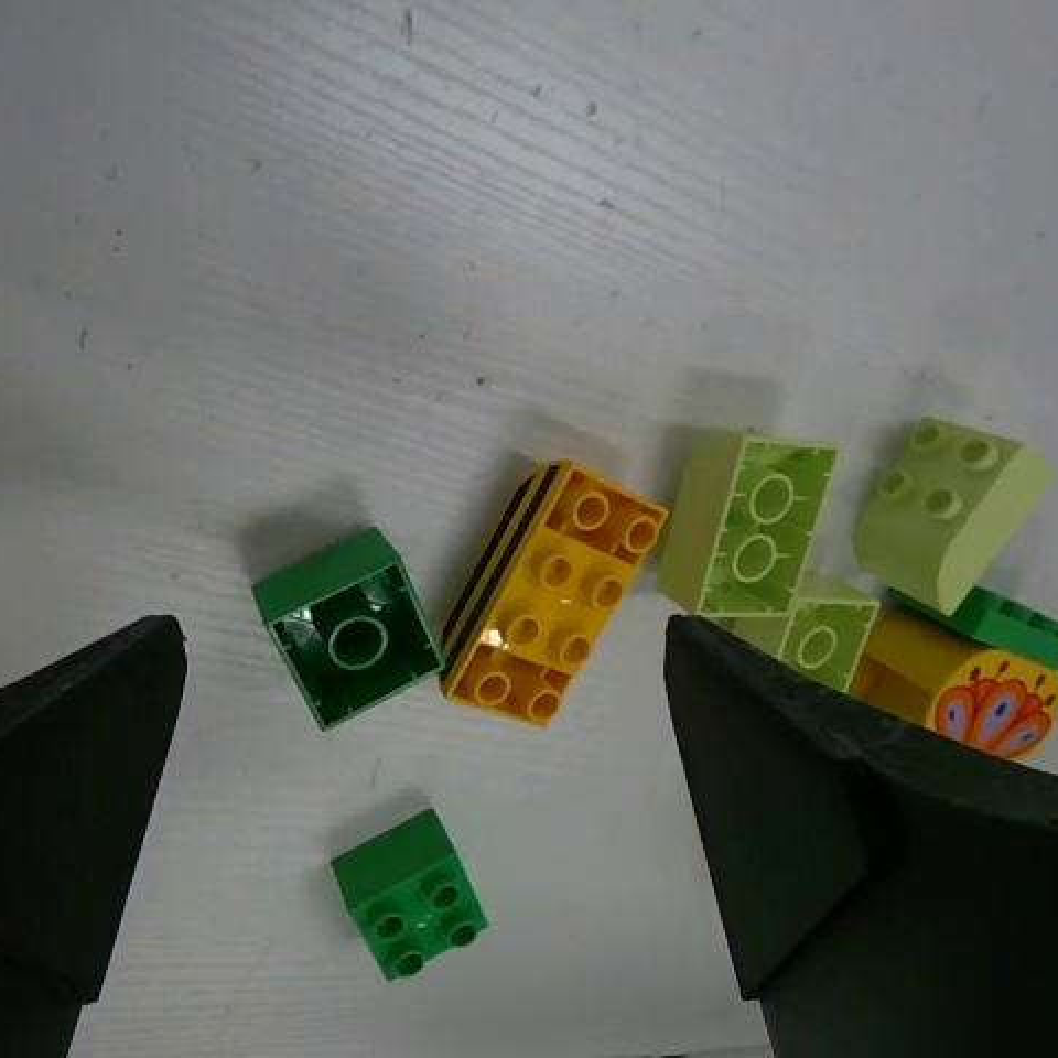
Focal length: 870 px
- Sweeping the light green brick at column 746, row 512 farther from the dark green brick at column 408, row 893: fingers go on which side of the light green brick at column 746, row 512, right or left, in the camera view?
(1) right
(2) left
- 2
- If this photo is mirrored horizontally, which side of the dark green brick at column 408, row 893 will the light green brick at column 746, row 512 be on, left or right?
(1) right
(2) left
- 2
